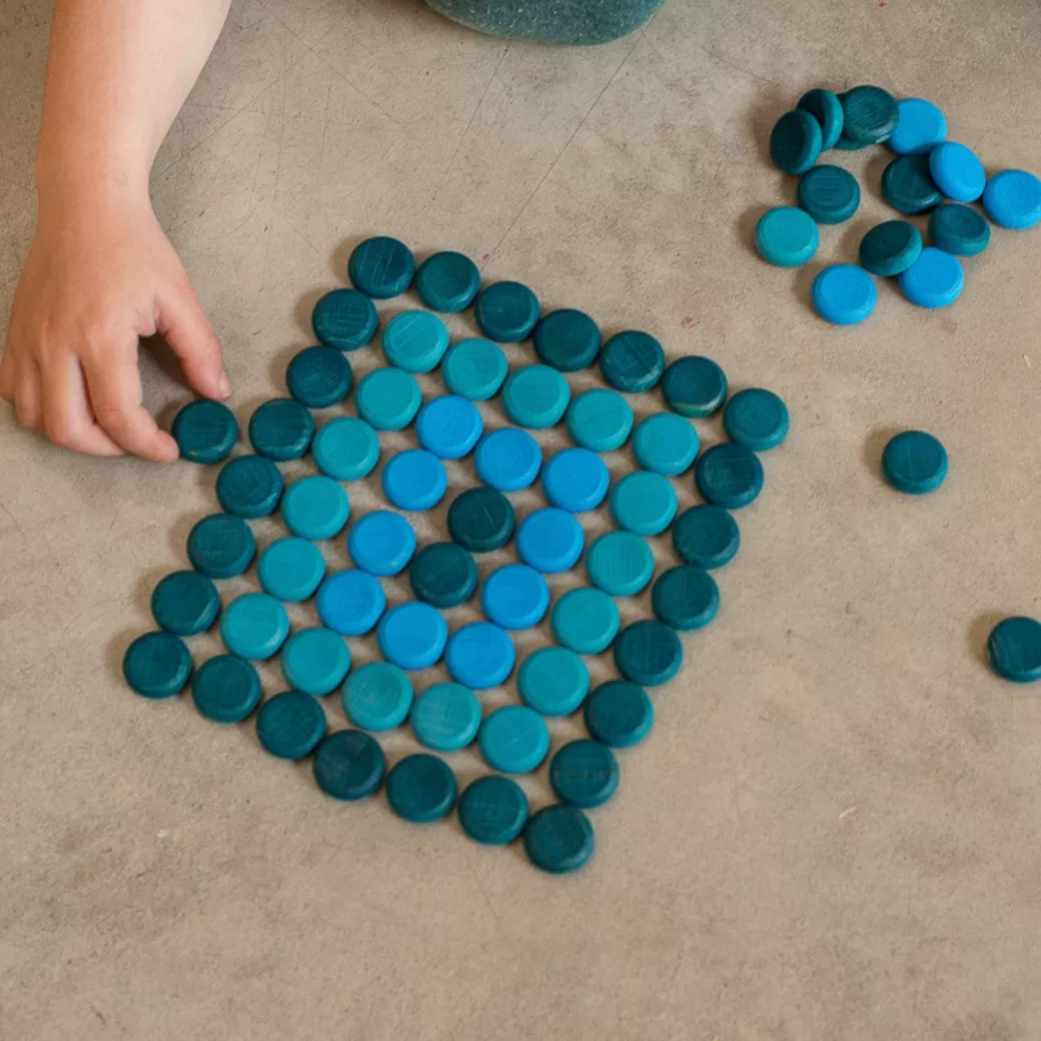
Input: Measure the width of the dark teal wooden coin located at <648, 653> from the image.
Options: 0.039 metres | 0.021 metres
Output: 0.021 metres
